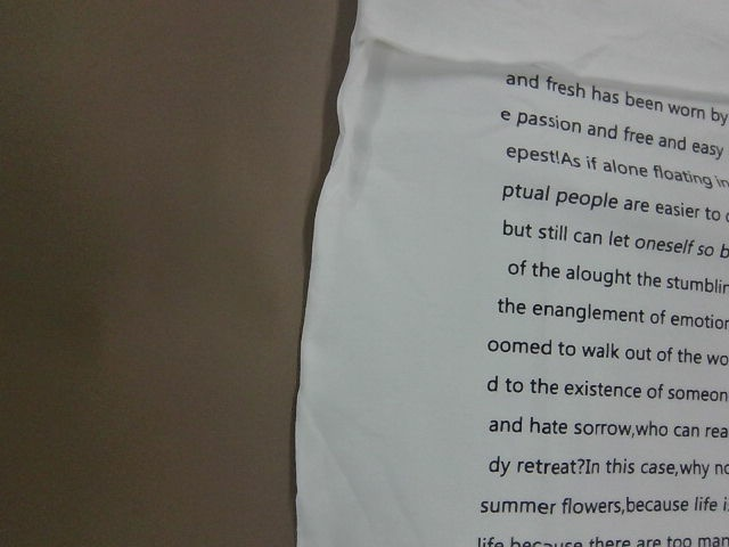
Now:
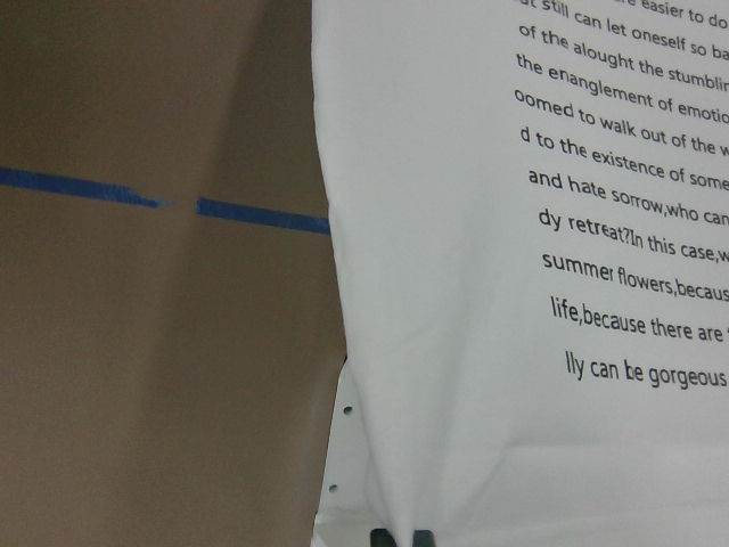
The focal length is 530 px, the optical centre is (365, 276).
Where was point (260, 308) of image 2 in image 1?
out of view
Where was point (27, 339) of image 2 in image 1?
out of view
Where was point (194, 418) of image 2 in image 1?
out of view
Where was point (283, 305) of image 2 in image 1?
out of view
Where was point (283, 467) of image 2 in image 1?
out of view
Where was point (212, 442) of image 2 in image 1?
out of view
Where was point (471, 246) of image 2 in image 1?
out of view
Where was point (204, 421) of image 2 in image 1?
out of view
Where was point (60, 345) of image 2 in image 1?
out of view
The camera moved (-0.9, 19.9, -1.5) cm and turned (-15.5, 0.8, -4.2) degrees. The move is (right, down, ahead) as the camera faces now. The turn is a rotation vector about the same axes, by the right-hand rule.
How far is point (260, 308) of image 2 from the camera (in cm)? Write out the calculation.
Match in image 1: out of view, so can't triangulate
Estimated depth: about 34.8 cm
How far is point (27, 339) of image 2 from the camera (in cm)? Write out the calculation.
Match in image 1: out of view, so can't triangulate
Estimated depth: about 32.2 cm
